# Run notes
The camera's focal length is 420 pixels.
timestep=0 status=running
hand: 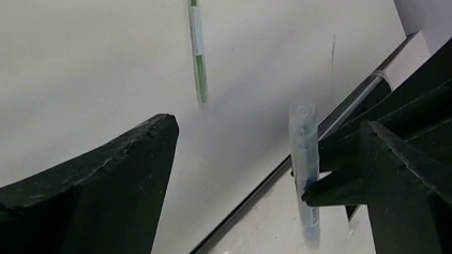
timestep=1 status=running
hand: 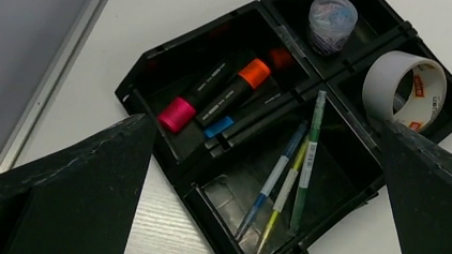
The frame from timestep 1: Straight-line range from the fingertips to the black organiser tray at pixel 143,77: 32.1 centimetres.
